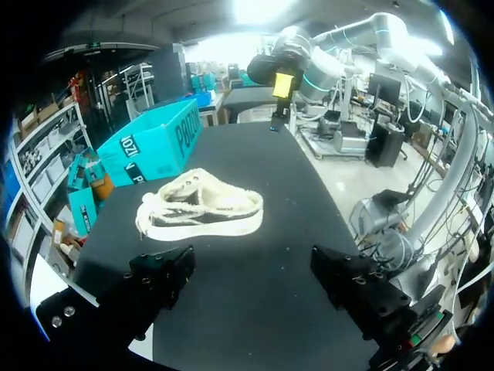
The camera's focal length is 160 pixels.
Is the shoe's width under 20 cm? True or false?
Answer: True
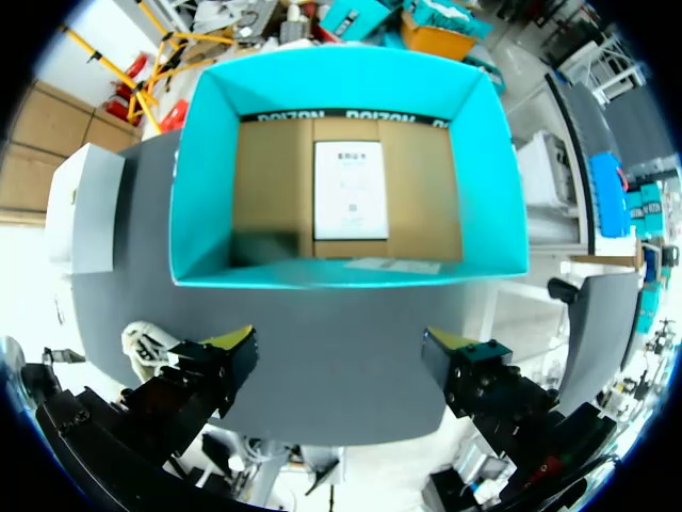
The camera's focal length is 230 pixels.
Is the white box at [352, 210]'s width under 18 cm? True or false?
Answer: True
